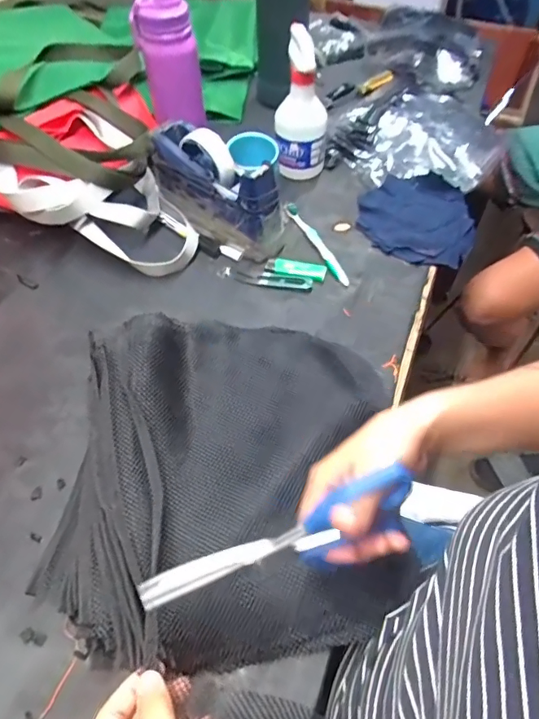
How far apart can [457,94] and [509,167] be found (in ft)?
0.72

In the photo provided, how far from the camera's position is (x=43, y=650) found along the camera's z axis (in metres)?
0.38

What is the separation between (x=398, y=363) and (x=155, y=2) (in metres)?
0.56

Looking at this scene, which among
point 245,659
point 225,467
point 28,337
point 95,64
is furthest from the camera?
point 95,64

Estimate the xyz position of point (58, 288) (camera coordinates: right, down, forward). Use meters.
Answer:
(-0.278, -0.093, 0.618)

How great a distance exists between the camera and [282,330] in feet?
1.84

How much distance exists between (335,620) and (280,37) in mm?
799

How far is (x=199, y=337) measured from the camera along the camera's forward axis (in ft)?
1.66

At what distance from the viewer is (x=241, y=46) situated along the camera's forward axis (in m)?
0.96

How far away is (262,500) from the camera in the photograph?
408 mm

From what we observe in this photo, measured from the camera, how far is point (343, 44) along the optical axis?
1.01 meters

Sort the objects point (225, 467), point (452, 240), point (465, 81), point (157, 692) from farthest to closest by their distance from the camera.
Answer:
point (465, 81) → point (452, 240) → point (225, 467) → point (157, 692)

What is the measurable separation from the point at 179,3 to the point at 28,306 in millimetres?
443

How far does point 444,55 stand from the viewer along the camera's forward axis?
0.87 meters

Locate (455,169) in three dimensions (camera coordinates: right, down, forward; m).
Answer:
(0.290, -0.297, 0.733)

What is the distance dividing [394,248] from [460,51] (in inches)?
21.56

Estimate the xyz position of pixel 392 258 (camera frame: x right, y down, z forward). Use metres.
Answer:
(0.167, -0.138, 0.639)

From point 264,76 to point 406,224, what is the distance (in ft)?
1.28

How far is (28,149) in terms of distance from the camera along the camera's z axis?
609 mm

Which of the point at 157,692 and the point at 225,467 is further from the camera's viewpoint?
the point at 225,467

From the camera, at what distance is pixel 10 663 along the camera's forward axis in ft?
1.22

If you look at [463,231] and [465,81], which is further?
[465,81]

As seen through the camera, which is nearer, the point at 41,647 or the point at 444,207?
the point at 41,647
